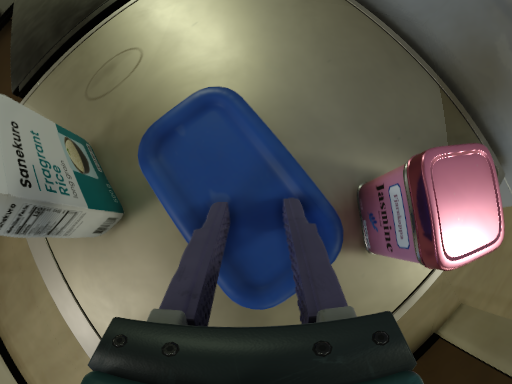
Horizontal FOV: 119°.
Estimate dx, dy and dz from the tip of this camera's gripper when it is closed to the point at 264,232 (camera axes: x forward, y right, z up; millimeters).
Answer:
(2, 6, -15)

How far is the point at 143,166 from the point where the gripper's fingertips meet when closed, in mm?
93

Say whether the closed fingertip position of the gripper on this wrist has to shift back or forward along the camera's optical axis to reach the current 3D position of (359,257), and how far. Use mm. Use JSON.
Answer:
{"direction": "forward", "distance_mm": 57}

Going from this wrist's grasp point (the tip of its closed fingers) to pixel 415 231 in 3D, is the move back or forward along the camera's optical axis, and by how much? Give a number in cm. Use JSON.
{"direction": "back", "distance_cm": 3.4}

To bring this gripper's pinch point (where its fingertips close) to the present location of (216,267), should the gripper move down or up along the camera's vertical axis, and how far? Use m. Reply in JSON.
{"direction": "down", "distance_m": 0.023}

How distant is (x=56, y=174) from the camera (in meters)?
0.154

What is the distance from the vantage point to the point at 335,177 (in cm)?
23.7

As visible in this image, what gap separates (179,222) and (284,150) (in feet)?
0.298

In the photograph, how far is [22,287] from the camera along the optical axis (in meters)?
1.068

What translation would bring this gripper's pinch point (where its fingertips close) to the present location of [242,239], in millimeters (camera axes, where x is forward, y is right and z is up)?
(2, -9, -20)

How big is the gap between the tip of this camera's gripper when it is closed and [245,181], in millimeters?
23

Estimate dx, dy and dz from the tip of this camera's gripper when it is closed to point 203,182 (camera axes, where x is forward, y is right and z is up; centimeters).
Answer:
(0.9, -3.8, 2.0)

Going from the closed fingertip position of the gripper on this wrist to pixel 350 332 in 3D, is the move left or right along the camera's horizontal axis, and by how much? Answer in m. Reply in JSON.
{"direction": "right", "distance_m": 0.024}

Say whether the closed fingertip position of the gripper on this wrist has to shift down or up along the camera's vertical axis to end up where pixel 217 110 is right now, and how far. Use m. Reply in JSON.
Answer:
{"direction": "up", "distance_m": 0.077}

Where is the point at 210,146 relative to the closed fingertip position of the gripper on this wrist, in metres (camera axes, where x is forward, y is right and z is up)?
(0.012, -0.034, 0.047)

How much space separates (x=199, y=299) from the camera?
0.082 meters

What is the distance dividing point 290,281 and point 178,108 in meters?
0.155

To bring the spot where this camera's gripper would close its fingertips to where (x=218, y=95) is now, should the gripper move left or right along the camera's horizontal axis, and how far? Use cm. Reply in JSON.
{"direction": "left", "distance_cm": 2.9}

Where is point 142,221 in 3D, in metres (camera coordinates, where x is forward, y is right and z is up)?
(0.239, -0.119, -0.031)

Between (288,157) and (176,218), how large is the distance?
9.1cm
